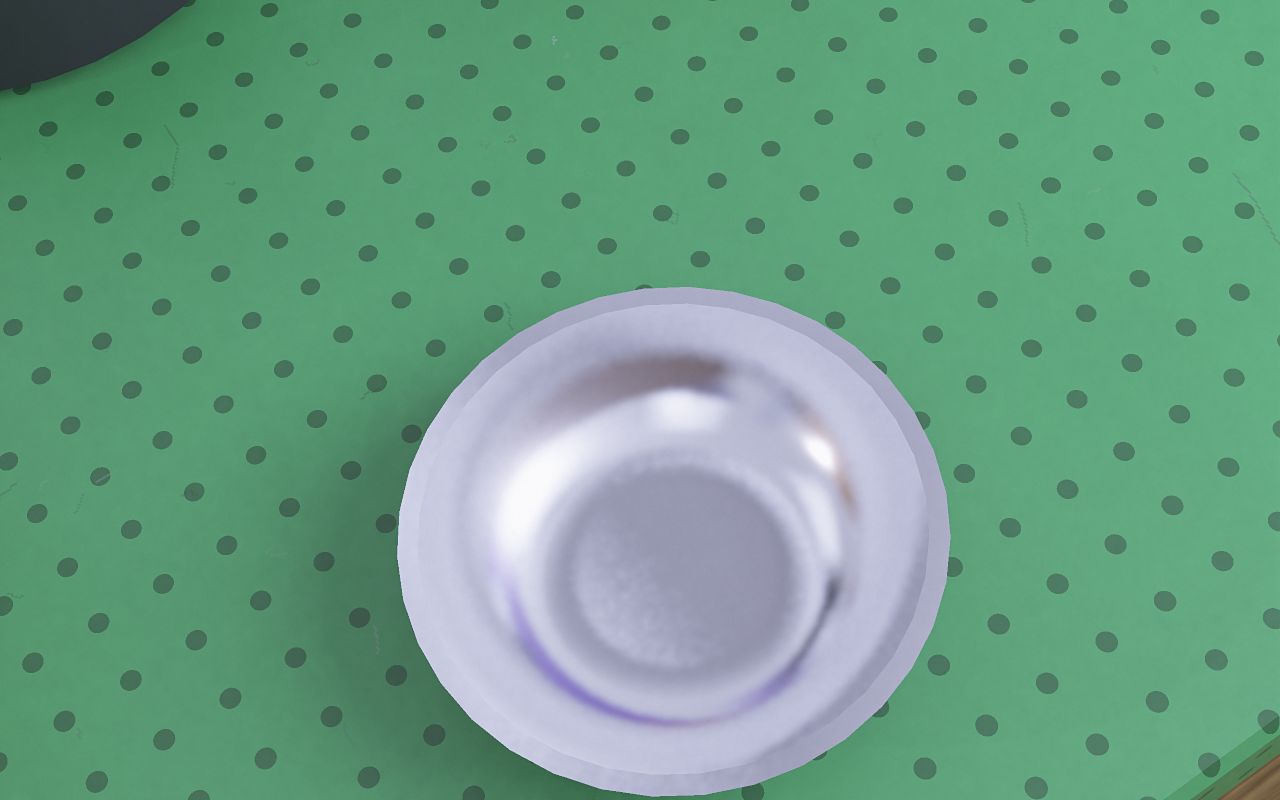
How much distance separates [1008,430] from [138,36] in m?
0.17

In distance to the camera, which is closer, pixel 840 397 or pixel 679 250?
pixel 840 397

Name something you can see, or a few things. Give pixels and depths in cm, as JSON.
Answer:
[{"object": "bowl", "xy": [673, 541], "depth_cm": 28.8}]

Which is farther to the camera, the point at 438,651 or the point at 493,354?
the point at 493,354

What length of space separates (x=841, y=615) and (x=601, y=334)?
0.06m

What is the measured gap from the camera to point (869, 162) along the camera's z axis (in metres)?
0.32

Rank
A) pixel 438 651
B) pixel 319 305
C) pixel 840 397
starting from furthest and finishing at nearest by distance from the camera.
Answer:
pixel 319 305, pixel 840 397, pixel 438 651

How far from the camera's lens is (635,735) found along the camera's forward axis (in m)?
0.27

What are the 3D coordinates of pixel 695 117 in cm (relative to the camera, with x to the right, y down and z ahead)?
(1.0, -5.0, 32.9)

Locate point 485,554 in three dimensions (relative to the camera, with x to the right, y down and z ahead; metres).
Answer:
(-0.024, 0.024, 0.283)

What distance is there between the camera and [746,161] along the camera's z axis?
0.32m

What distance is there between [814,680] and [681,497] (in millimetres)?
37

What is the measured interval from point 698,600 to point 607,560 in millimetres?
16

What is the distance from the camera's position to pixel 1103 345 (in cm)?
30.4

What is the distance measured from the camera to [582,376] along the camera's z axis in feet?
0.96

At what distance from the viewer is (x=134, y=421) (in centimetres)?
30.7

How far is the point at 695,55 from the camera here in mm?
336

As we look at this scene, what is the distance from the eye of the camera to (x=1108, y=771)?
271mm
